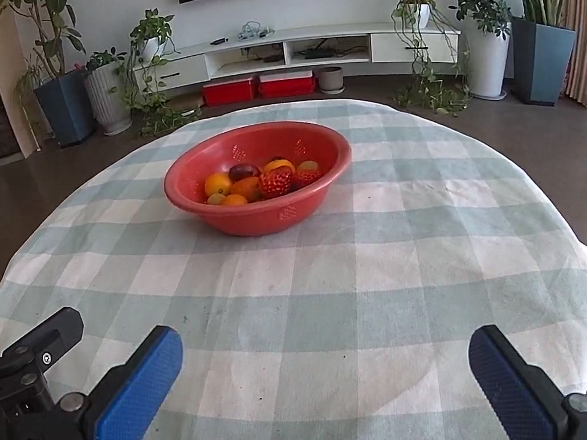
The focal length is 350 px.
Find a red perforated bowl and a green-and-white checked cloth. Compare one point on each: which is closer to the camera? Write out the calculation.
Red perforated bowl: pixel (293, 140), depth ≈ 42.2 cm
Green-and-white checked cloth: pixel (324, 426), depth ≈ 19.1 cm
Depths: 19.1 < 42.2
Closer: green-and-white checked cloth
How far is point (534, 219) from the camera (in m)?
0.321
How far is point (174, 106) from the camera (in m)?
2.119
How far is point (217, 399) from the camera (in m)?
0.211
